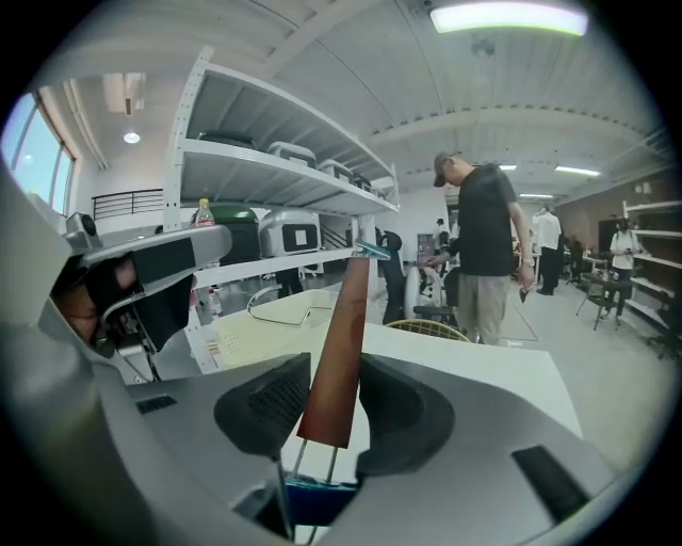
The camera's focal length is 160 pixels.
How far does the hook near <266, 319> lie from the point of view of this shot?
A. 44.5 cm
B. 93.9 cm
A. 44.5 cm
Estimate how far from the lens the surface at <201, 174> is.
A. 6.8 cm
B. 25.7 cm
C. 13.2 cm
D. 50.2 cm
D. 50.2 cm
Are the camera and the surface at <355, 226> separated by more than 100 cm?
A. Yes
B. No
A. Yes
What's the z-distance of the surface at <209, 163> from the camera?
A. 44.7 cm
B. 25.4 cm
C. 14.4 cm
A. 44.7 cm
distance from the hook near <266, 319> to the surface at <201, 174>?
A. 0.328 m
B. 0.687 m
B. 0.687 m
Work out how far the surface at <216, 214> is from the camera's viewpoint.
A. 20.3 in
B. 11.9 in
A. 20.3 in
